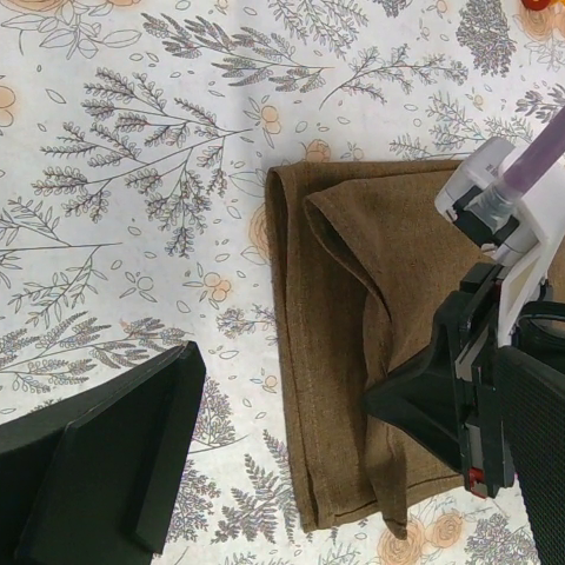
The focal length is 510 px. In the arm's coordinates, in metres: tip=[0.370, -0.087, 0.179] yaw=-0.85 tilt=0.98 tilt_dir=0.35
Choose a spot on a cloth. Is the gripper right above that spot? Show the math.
Cloth: at (372, 258)
Going straight down, the gripper lands at: (214, 323)
Offset right in the image ≈ 0.094 m
Offset up in the image ≈ 0.040 m
Image right, in the arm's axes = (cos(yaw), sin(yaw)) = (cos(-0.85), sin(-0.85)) = (0.660, -0.751)
Image up, in the arm's axes = (-sin(yaw), cos(yaw)) = (0.751, 0.660)
Move = offset right * image right + offset up * image up = 0.094 * (0.660, -0.751) + 0.040 * (0.751, 0.660) = (0.092, -0.044) m
New position = tip + move = (0.370, -0.087) + (0.092, -0.044) = (0.462, -0.131) m
Length of the move = sqrt(0.092^2 + (-0.044)^2) = 0.102 m
Lined up (within 0.02 m)? 0.102 >= 0.02, so no
